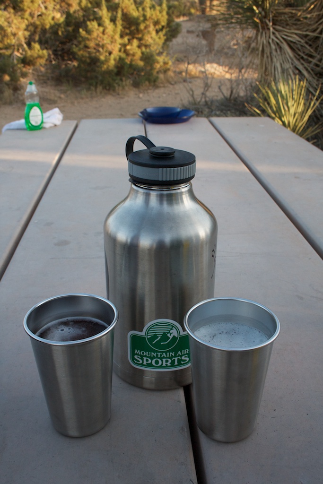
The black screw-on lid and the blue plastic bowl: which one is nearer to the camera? The black screw-on lid
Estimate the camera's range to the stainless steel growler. 79.1 centimetres
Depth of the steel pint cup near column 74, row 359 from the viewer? 72.8 centimetres
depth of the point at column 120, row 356 85.3 centimetres
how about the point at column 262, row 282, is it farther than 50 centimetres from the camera Yes
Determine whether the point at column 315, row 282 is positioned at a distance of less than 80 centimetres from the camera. No
